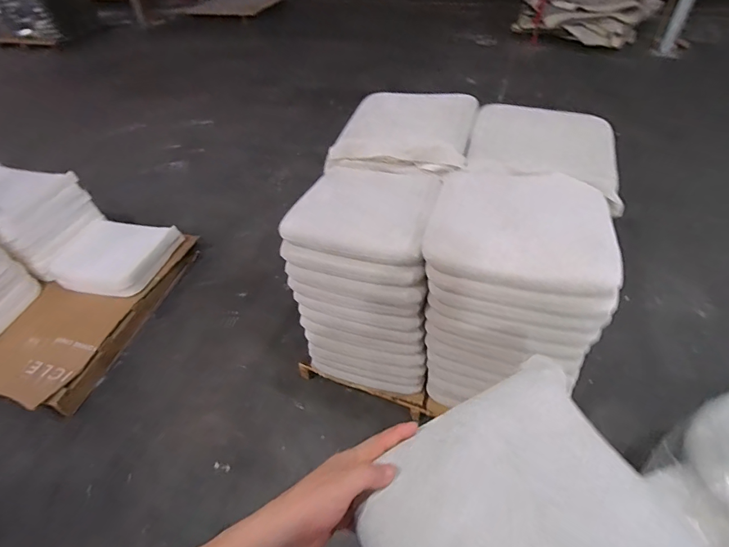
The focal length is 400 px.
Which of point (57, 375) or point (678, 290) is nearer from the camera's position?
point (57, 375)

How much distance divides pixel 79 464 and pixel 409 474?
163.0 cm

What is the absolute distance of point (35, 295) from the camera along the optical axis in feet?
6.409

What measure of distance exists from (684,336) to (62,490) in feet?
8.497

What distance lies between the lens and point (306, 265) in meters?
1.203

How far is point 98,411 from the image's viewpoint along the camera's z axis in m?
1.619

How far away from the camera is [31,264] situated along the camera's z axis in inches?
74.43

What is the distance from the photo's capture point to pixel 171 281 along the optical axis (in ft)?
6.839

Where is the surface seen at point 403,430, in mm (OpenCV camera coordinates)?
(43, 175, 441)

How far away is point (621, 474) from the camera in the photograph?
1.734 feet

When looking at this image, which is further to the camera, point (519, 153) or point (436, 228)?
point (519, 153)

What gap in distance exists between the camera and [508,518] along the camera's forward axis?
41.0 centimetres

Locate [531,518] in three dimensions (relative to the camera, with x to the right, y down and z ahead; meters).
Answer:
(0.180, 0.263, 0.426)

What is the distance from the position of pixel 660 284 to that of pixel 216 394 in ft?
6.940

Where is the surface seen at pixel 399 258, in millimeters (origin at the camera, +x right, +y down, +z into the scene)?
(92, -39, 1034)

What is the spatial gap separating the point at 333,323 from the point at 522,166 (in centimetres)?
78.6

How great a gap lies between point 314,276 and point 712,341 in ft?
5.888

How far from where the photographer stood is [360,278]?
3.781 feet

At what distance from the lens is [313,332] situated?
143.5 cm

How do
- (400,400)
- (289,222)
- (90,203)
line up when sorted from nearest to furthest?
(289,222), (400,400), (90,203)

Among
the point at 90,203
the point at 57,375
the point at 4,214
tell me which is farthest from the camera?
the point at 90,203

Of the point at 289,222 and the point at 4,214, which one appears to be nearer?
the point at 289,222

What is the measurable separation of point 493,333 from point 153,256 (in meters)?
1.737
